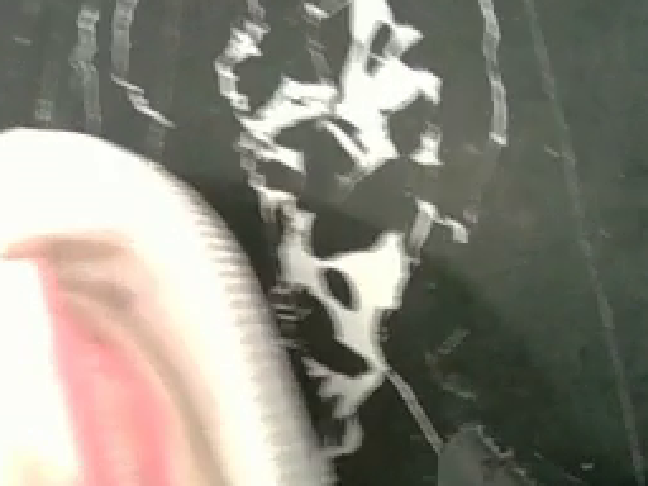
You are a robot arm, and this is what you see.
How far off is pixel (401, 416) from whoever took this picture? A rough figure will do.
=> Roughly 19 centimeters.
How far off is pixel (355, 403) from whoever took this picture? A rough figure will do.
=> Roughly 19 centimeters.
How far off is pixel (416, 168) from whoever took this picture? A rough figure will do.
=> Roughly 19 centimeters.
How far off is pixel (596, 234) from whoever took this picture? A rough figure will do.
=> Roughly 17 centimeters.
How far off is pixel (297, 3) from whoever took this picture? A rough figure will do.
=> Roughly 21 centimeters.
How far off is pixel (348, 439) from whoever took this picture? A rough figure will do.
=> Roughly 19 centimeters.
